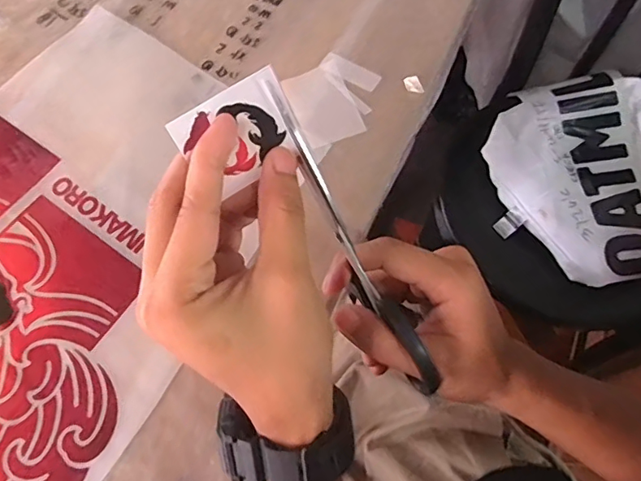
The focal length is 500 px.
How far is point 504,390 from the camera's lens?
0.29 meters

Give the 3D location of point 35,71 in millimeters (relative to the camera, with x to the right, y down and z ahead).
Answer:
(-232, -138, 401)

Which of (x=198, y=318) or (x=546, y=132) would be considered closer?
(x=198, y=318)

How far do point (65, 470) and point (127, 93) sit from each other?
0.27m

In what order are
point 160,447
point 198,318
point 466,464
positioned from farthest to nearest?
point 466,464 → point 160,447 → point 198,318

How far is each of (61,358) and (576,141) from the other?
709mm

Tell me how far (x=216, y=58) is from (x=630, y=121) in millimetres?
632

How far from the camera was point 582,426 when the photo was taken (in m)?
0.31

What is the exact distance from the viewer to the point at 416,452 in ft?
1.70

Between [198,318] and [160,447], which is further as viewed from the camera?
[160,447]

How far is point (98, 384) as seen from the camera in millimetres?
316

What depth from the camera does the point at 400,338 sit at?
0.26 m

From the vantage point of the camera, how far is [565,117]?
0.73 m

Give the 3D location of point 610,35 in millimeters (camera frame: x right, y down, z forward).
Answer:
(443, -314, 767)

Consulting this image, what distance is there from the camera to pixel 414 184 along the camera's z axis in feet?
4.00

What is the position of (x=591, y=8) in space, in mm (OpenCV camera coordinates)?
(398, -341, 734)

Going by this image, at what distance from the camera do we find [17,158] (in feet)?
1.22

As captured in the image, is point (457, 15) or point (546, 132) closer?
point (457, 15)

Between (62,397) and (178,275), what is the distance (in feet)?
0.58

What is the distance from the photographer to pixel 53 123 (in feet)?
1.25

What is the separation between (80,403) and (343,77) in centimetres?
30.1

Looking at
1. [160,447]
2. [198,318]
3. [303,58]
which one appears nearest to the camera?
[198,318]

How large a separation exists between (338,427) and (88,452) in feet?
0.54
